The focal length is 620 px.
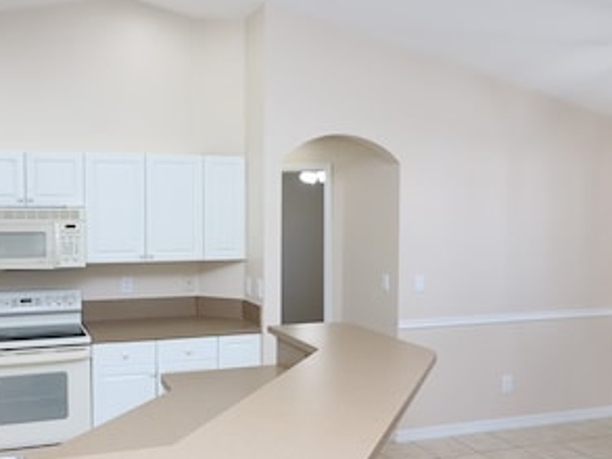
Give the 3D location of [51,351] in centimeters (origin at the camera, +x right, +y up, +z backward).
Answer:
(-157, -75, -358)

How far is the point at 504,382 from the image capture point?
196 inches

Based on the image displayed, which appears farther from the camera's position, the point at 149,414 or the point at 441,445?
the point at 441,445

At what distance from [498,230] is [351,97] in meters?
1.54

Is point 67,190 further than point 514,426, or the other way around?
point 514,426

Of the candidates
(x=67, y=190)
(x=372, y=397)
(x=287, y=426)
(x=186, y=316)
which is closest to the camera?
(x=287, y=426)

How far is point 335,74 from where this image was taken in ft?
14.2

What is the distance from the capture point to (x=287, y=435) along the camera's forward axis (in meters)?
1.49

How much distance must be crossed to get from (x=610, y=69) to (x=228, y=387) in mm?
3380

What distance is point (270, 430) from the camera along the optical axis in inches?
59.6

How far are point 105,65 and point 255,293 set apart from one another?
1970 millimetres

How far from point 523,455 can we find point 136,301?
2.90 meters

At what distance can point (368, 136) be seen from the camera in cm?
446

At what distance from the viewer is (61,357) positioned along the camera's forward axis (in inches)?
141

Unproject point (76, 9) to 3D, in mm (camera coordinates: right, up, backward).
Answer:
(-1655, 1579, -4260)

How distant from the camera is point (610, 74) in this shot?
447 centimetres

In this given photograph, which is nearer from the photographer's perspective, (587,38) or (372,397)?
(372,397)

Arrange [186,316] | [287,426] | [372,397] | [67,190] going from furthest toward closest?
1. [186,316]
2. [67,190]
3. [372,397]
4. [287,426]

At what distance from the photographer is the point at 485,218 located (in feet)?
16.0

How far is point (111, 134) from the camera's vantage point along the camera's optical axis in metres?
4.35

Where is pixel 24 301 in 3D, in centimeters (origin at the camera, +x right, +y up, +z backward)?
(-188, -48, -386)

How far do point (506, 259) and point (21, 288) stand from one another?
357 centimetres

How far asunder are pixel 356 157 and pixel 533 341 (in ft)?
6.47
